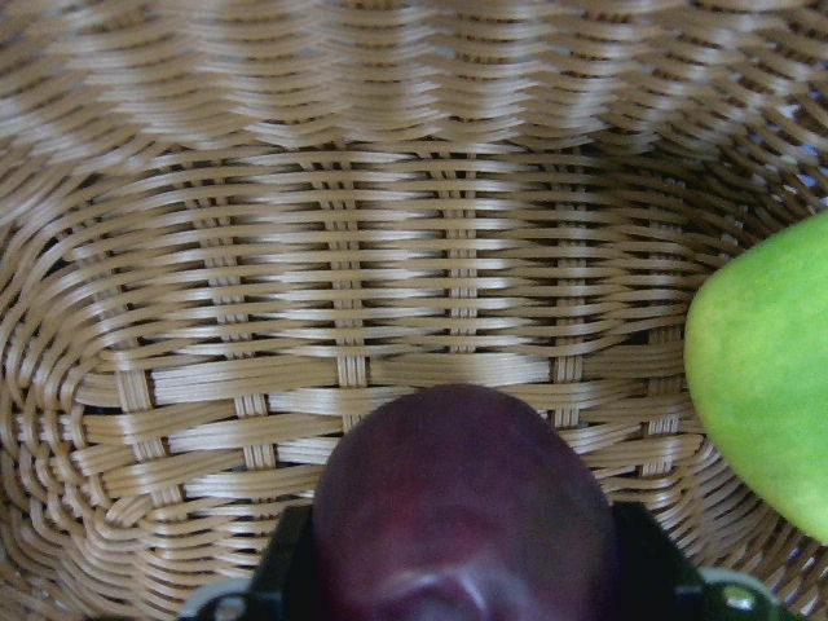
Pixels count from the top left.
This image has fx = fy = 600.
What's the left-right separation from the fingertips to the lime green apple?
6.7 centimetres right

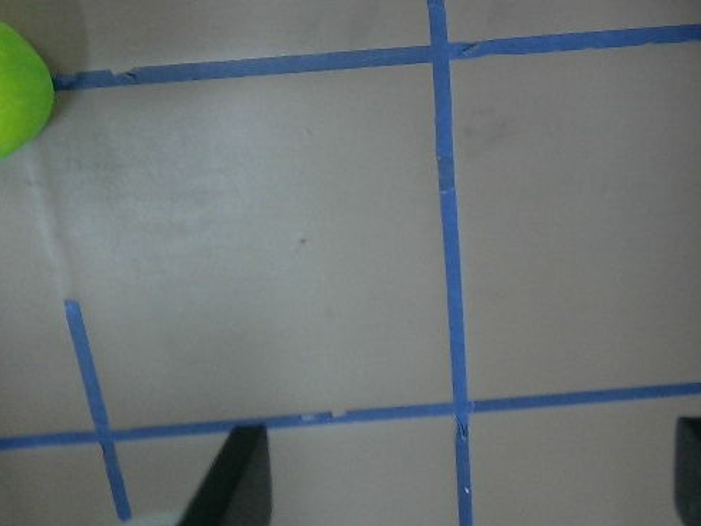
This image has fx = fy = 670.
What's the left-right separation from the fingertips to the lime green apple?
22.2 centimetres left

